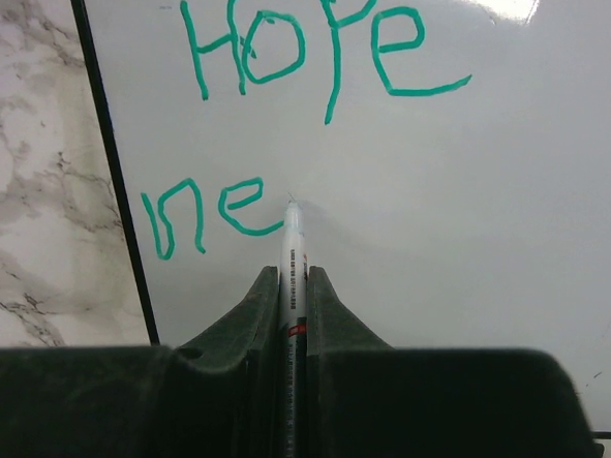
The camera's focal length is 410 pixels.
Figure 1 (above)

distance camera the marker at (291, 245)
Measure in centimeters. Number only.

14.8

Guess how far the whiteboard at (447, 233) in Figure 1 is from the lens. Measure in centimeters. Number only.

20.2

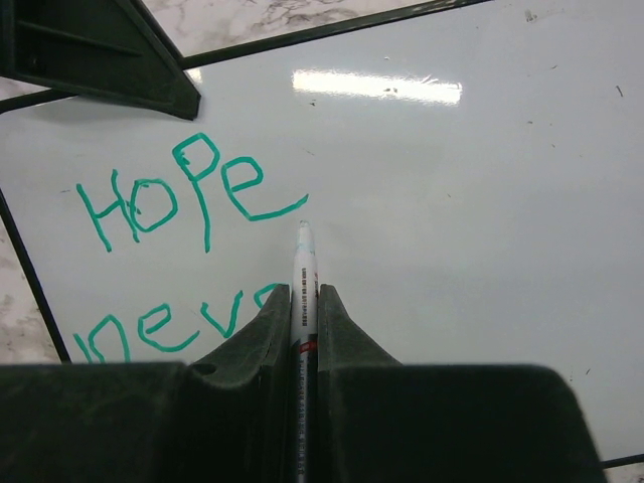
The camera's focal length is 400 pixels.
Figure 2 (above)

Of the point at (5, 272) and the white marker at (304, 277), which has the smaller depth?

white marker at (304, 277)

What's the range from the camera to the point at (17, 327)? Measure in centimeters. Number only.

37.6

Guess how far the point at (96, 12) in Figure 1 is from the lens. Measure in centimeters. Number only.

17.2

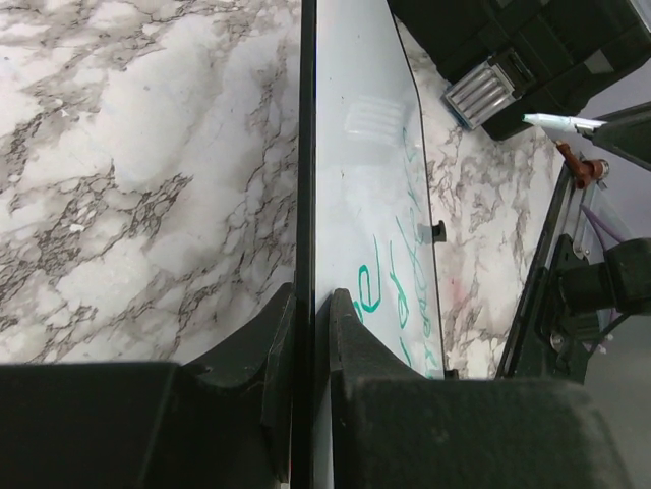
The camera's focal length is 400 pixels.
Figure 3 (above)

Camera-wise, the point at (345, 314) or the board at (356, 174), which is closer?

point at (345, 314)

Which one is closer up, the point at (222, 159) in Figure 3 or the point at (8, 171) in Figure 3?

point at (8, 171) in Figure 3

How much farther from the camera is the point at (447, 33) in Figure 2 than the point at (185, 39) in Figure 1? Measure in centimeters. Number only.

2.7

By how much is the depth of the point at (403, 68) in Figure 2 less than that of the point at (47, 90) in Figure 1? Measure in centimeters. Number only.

14.9

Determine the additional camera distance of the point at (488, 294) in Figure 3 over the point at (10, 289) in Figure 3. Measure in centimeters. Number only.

24.8

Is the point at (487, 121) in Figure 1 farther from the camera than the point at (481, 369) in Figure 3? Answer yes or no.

no

